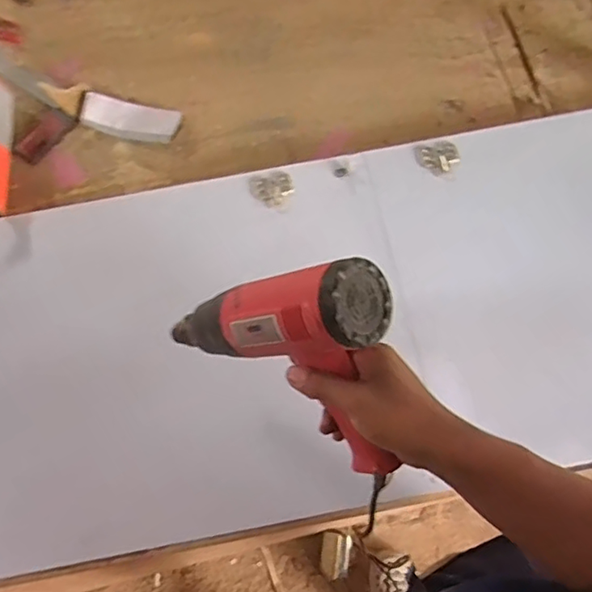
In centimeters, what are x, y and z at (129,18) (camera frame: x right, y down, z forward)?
(-26.8, -44.5, 100.3)

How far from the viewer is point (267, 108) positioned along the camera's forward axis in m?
0.899

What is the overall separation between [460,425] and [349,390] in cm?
9.2

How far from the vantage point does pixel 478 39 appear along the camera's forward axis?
935 mm

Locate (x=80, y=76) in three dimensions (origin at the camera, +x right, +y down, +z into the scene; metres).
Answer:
(-0.329, -0.331, 0.939)

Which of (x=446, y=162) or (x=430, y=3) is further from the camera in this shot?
(x=430, y=3)

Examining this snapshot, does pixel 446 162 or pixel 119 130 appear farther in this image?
pixel 119 130

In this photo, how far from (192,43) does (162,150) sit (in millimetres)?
220

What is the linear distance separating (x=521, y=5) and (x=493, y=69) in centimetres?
15.2

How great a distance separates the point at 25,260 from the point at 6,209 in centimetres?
8.6

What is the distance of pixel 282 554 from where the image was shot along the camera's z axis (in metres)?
1.392

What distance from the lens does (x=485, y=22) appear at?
0.953m

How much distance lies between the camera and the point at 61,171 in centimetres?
87.7

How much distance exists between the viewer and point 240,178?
2.618 ft

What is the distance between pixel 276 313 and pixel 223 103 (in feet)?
1.795

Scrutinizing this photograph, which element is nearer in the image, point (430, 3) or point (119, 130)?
point (119, 130)

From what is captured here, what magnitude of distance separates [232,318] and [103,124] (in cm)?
53.2

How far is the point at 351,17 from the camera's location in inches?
38.70

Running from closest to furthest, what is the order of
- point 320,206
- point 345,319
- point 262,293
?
1. point 345,319
2. point 262,293
3. point 320,206

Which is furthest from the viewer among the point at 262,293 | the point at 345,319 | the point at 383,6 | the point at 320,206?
the point at 383,6

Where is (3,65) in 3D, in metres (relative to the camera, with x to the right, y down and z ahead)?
(-0.444, -0.346, 0.940)

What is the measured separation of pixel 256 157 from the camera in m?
0.869

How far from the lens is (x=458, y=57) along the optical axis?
922 millimetres
